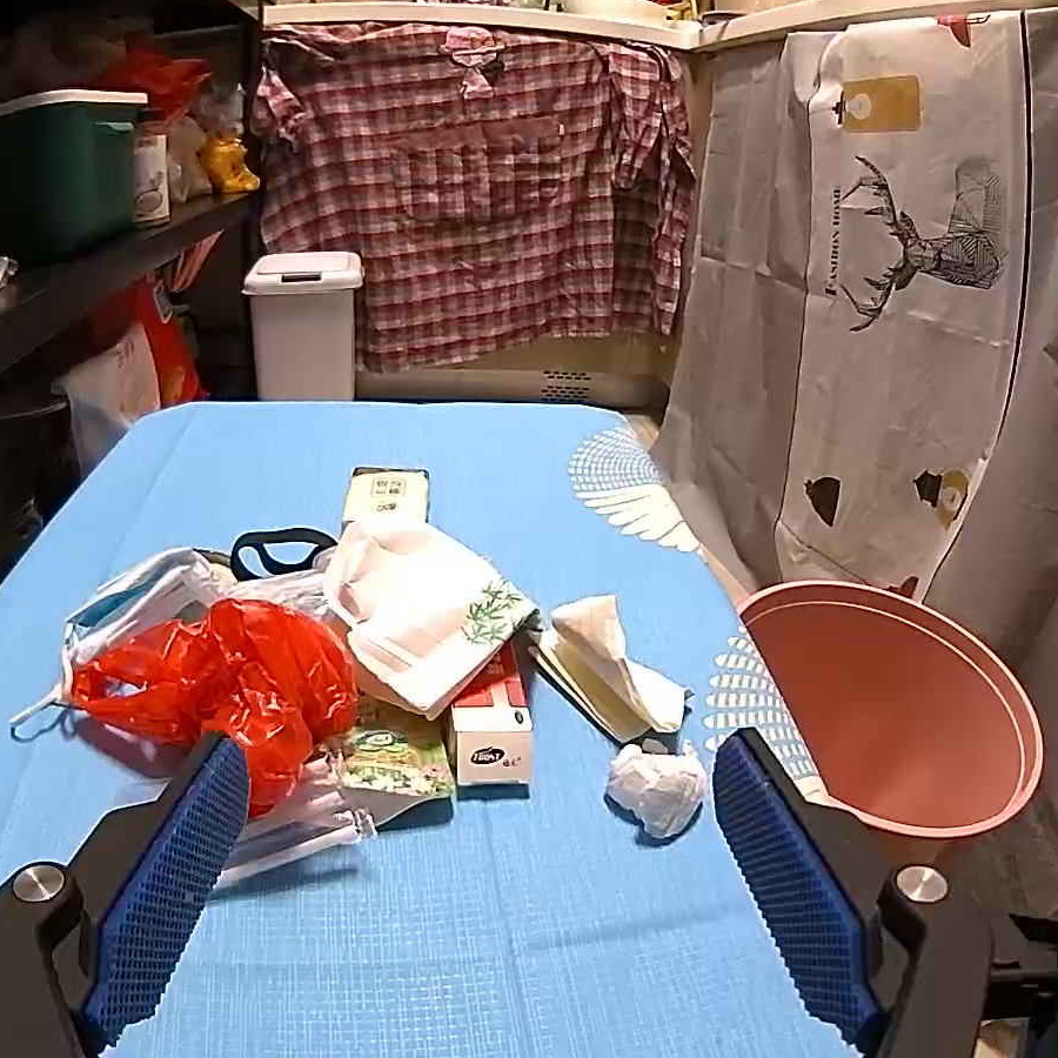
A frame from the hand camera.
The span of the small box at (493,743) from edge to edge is 3.5 centimeters.
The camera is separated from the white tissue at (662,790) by 27.8 centimeters.
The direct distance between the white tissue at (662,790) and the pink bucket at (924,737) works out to 36.9 centimeters.
